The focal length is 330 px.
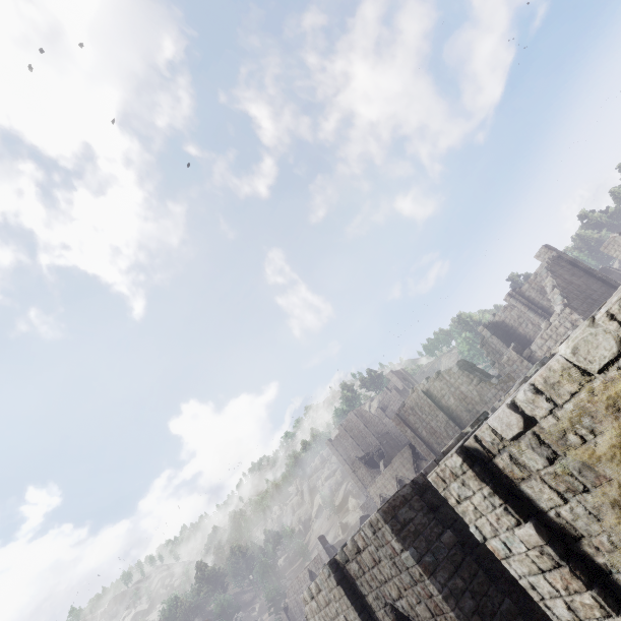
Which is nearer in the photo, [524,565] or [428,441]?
[524,565]

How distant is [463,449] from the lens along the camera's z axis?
5.92m

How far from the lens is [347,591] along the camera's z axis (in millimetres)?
11083

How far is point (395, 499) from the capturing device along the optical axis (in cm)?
874

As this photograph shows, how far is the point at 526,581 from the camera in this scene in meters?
5.52

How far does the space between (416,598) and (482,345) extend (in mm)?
32303

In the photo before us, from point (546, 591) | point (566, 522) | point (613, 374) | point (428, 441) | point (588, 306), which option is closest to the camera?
point (613, 374)

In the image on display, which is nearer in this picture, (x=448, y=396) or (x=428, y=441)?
(x=448, y=396)

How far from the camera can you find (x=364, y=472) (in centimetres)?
5272

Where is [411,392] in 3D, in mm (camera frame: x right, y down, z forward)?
(10327, 8371, 33064)

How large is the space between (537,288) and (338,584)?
30.2 meters

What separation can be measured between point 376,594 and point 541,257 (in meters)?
30.0

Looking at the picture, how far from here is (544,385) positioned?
14.7ft

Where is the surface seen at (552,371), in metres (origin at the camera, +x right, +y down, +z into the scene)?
(3.25, 0.82, 4.34)

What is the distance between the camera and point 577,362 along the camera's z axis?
404cm

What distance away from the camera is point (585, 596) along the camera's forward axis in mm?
4727

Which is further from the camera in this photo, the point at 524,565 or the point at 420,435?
the point at 420,435

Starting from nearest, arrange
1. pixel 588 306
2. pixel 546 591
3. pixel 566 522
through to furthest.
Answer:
pixel 566 522, pixel 546 591, pixel 588 306

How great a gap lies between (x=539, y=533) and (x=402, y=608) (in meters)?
6.54

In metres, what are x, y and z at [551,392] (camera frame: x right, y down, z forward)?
(3.31, 1.13, 4.44)

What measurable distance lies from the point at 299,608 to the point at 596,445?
60.0 m

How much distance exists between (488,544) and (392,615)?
20.0ft

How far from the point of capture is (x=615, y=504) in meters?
4.23
